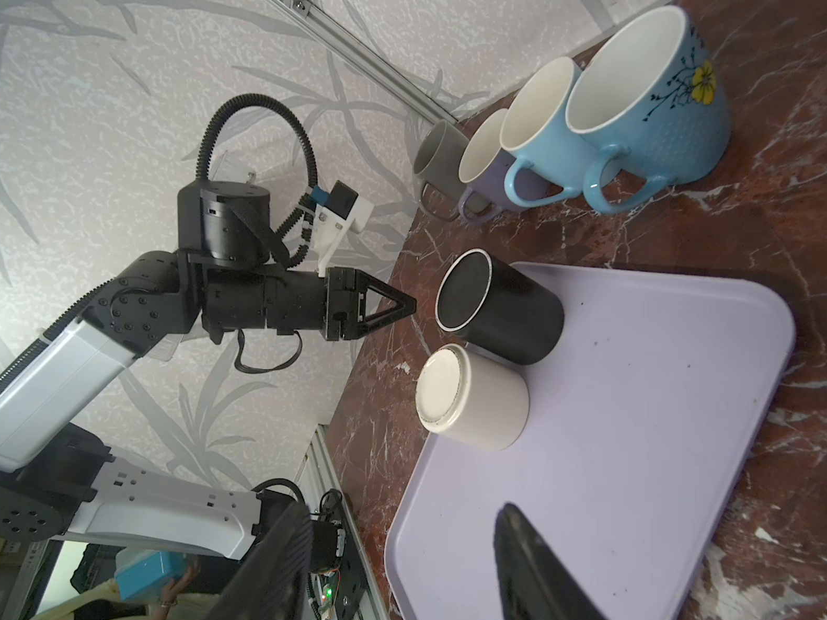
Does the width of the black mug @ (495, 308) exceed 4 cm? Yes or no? yes
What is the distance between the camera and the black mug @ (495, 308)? The black mug @ (495, 308) sits about 30.7 cm away.
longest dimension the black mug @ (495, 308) 12.3 cm end to end.
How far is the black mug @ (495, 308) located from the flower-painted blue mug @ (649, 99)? The distance is about 16.6 cm.
